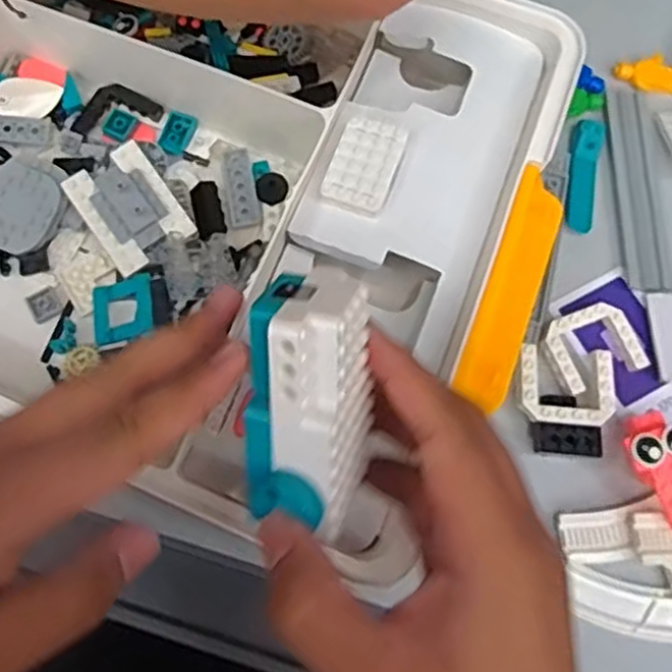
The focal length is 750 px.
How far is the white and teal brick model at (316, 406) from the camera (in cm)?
24.2
